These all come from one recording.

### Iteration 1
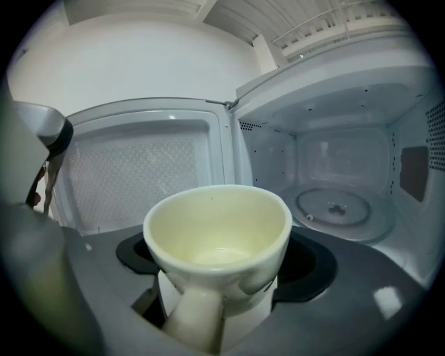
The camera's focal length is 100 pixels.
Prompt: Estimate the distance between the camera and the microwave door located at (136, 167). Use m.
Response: 0.120


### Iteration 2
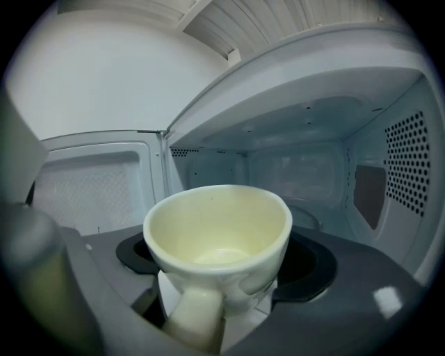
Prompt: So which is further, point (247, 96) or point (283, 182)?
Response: point (283, 182)

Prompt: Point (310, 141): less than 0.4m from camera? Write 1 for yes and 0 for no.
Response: 1

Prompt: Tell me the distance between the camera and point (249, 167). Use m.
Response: 0.359

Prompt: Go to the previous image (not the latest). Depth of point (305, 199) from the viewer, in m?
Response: 0.205

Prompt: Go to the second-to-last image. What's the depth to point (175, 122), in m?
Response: 0.131

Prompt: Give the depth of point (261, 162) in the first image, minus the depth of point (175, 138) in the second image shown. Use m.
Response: 0.087

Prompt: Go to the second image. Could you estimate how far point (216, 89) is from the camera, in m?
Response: 0.071

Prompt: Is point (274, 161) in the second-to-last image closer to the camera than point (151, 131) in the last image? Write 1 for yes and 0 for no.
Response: 0

